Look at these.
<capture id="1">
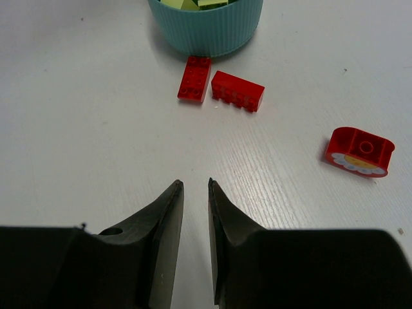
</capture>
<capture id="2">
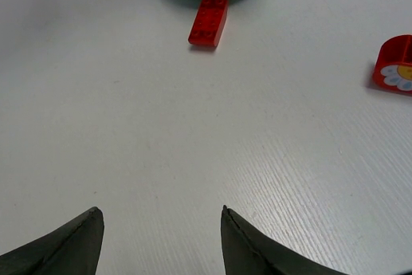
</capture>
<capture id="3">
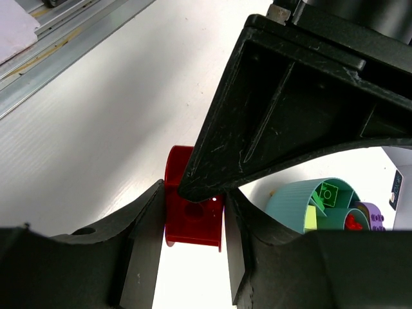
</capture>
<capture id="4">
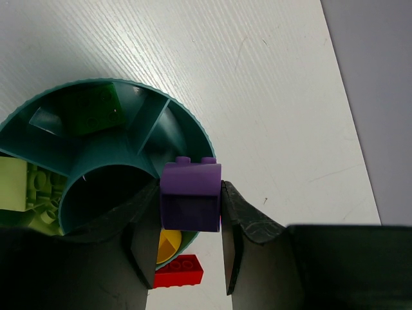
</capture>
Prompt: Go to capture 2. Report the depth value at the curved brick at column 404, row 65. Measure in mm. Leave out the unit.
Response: 271

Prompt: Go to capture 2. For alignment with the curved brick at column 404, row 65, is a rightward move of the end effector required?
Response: yes

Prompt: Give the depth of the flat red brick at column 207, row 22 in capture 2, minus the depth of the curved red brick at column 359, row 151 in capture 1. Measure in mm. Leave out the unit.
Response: 107

